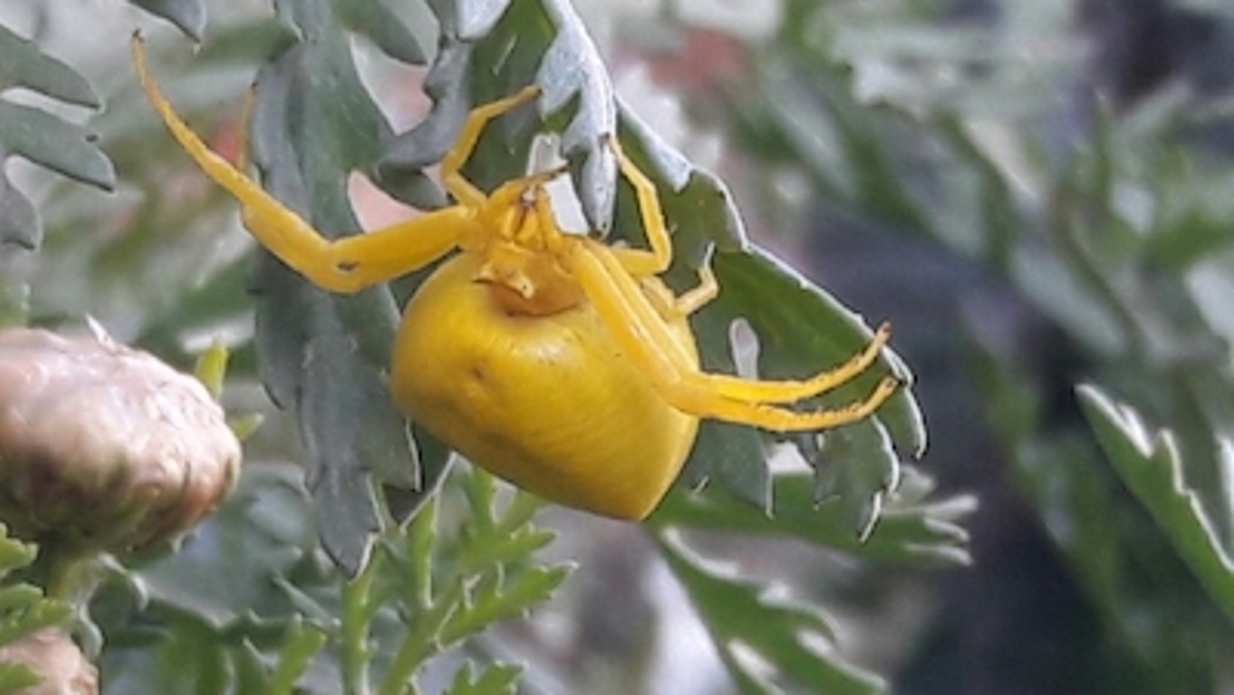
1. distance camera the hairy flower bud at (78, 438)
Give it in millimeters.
75 millimeters
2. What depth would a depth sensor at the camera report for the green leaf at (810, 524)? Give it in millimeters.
91 millimeters
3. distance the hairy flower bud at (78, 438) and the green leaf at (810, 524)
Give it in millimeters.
25 millimeters
